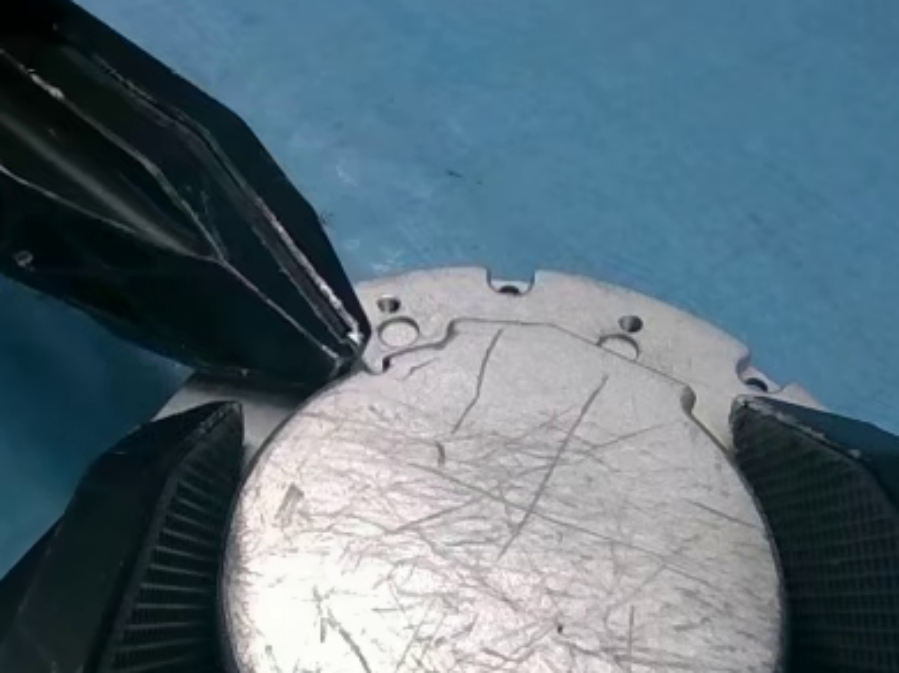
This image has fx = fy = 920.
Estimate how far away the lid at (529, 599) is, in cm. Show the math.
Physical size ~ 5.1 cm
Edge pixels: (222, 599), (777, 599)
Apparent size = 777 - 222 = 555 px
Depth = focal length * physical size / apparent size = 920 * 5.1 / 555 = 8.5 cm
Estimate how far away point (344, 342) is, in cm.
10.4
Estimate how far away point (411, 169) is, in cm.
21.0
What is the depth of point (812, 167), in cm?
21.7
